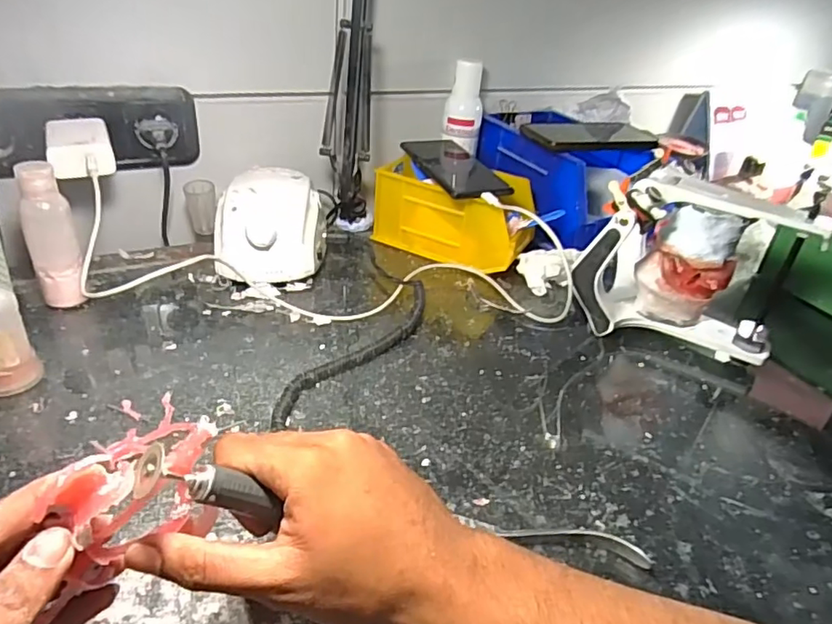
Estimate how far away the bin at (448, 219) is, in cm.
66.7
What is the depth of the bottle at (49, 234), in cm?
49.0
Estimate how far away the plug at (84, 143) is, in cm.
53.3
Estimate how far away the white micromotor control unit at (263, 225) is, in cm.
60.2
